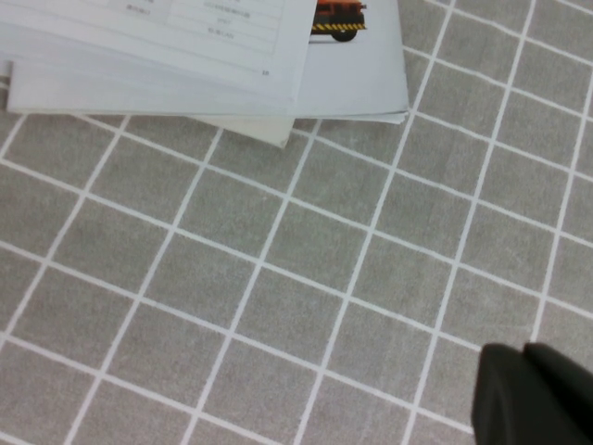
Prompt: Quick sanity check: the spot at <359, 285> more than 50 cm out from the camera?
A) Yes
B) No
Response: B

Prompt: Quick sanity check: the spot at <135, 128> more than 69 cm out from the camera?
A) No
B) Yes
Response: A

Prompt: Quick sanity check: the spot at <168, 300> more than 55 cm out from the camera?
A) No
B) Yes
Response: A

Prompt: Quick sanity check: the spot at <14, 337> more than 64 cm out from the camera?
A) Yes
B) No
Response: B

